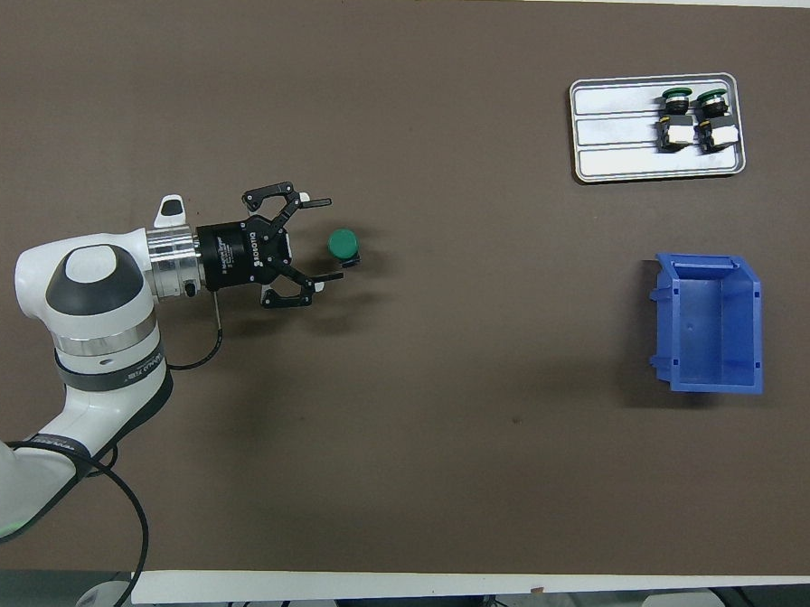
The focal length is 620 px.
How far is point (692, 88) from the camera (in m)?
0.875
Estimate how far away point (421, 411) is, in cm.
83.9
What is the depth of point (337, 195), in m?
0.861
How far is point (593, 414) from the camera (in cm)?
84.1
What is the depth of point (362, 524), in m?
0.822
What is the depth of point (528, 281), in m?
0.852
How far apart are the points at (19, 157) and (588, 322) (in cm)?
82.6
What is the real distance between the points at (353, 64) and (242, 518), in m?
0.642
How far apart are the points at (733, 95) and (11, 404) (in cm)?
108.8
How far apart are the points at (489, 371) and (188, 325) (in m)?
0.416
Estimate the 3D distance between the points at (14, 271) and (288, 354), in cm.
34.0
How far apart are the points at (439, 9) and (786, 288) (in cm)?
62.2
